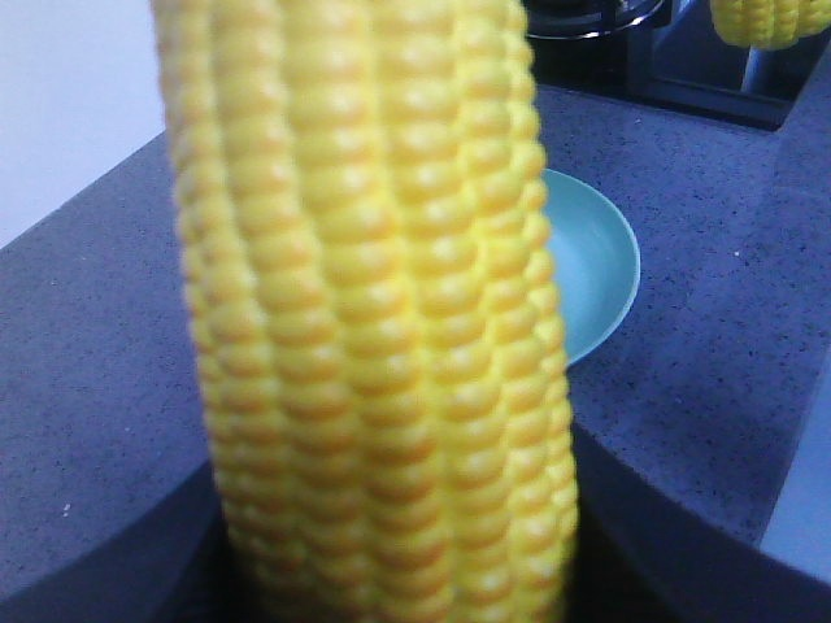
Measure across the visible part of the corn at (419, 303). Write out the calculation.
Physical size ~ 4.7 cm
Opposite edges: (189, 328), (555, 289)
Apparent size = sqrt((555 - 189)**2 + (328 - 289)**2) = 368 px
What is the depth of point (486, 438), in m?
0.077
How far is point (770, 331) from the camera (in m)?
0.373
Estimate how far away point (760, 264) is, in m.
0.407
